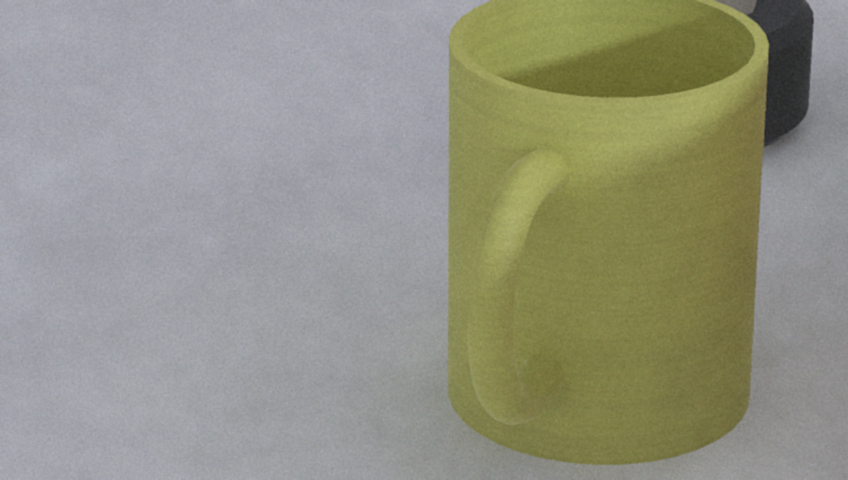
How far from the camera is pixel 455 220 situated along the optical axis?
0.685 m

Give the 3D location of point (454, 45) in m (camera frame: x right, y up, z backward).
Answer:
(0.007, 0.044, -0.674)

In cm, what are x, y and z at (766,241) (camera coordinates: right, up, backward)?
(9.1, 0.0, -78.9)

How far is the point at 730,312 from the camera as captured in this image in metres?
0.682

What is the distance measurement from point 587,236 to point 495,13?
68 millimetres

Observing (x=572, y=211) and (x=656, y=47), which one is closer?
(x=572, y=211)

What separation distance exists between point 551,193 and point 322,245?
0.142 metres

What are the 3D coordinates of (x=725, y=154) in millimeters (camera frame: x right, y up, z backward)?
(67, 19, -661)

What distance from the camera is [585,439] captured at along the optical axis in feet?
2.234

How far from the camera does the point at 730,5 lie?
2.735 ft

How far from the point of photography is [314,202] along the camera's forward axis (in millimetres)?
812

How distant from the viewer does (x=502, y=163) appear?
0.661 m

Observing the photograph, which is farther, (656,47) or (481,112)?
(656,47)

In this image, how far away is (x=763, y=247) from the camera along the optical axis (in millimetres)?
786

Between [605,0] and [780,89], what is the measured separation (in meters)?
0.140

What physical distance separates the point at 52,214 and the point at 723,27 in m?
0.207

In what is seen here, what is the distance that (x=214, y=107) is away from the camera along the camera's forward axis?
0.871 m

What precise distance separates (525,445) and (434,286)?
89mm

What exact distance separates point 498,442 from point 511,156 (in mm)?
74

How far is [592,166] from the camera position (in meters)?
0.651
